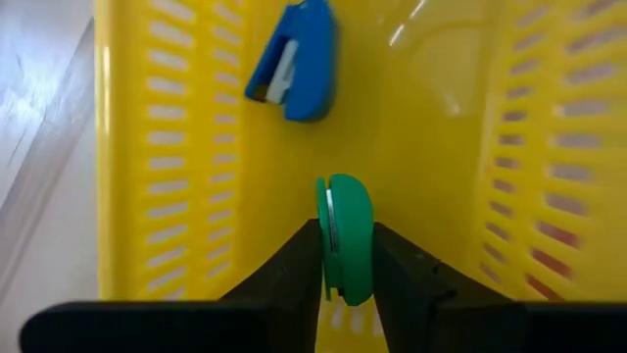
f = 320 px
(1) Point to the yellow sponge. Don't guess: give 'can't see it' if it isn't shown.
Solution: can't see it
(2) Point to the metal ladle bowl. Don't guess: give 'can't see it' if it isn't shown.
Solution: can't see it
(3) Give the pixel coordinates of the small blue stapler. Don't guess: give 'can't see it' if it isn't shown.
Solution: (x=295, y=61)
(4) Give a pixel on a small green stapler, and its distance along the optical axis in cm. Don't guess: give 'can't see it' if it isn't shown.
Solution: (x=345, y=235), 9.5 cm
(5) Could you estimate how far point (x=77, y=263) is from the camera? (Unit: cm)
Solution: 17.2 cm.
